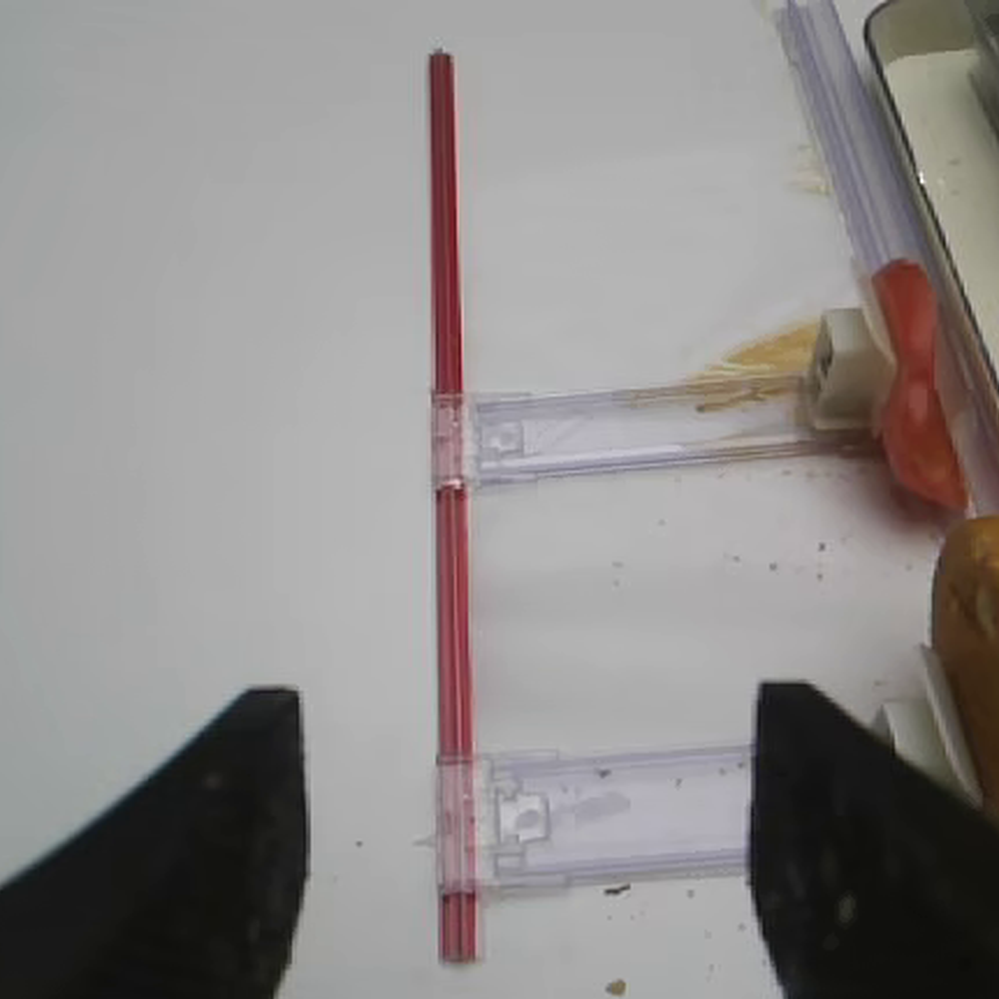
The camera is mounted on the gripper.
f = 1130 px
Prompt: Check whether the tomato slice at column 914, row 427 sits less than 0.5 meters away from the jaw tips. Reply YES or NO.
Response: YES.

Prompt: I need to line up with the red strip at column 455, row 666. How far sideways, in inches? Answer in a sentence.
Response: Lining my fingers up with the red strip at column 455, row 666 takes a sideways move of 0.7 inches left.

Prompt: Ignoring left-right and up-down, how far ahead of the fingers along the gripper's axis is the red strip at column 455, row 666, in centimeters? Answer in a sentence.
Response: In the pointing direction, the distance still to close between the jaws and the red strip at column 455, row 666 is 19.1 centimeters.

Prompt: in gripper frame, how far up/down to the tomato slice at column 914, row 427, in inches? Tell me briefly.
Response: Go 1.2 inches down.

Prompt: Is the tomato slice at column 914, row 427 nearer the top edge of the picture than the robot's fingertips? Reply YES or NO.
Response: YES.

